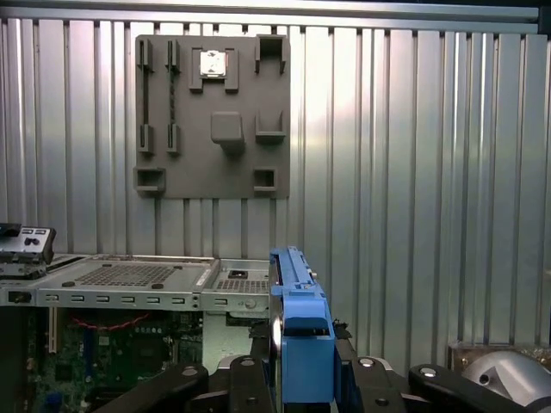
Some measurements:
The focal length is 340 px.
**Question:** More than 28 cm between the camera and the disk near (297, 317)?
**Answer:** No.

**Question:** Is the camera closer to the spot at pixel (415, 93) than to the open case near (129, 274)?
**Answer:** No.

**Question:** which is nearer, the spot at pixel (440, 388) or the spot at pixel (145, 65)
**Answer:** The spot at pixel (440, 388), it seems.

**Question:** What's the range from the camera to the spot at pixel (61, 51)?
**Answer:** 45.3 cm.

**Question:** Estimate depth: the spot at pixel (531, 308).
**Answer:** Around 50.2 cm.

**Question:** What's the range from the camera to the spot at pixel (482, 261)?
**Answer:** Around 49.4 cm.

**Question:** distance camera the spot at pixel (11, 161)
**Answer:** The spot at pixel (11, 161) sits about 45.6 cm away.

